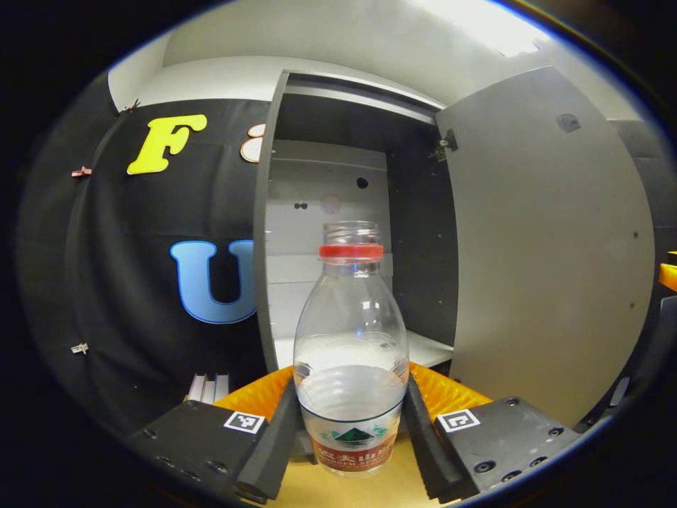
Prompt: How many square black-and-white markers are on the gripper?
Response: There are two square markers, one on each side of the gripper.

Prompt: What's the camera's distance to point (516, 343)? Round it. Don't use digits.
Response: Ten inches.

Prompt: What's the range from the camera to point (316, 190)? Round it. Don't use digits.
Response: Twenty-four inches.

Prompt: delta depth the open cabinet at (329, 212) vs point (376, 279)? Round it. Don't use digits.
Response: Twenty inches.

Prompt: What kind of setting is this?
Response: It is an indoor space with a cabinet, dark coverings on the wall and a bright ceiling light.

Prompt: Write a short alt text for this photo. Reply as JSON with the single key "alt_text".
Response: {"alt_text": "Fisheye view of a gripper holding a clear plastic item in front of a cabinet, with colourful letters on a black backdrop."}

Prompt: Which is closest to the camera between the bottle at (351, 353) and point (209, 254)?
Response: The bottle at (351, 353).

